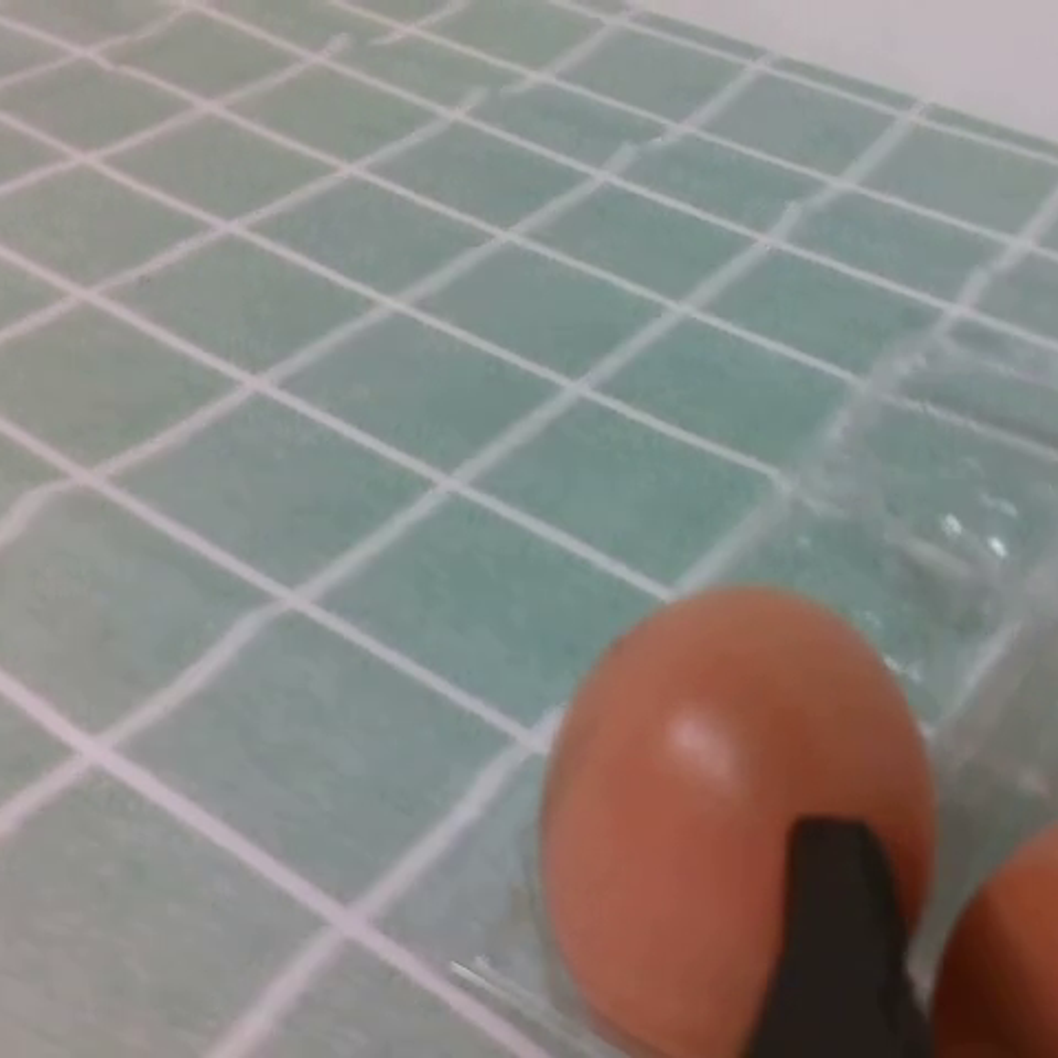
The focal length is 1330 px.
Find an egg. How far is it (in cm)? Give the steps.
Location: (741, 715)
Edges: (552, 939), (898, 685)
Apparent size = sqrt((898 - 552)**2 + (939 - 685)**2) = 429 px
Physical size ~ 4.7 cm
Distance = focal length * physical size / apparent size = 1330 * 4.7 / 429 = 14.6 cm
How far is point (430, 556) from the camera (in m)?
0.23
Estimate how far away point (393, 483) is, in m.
0.24
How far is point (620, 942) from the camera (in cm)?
13.7
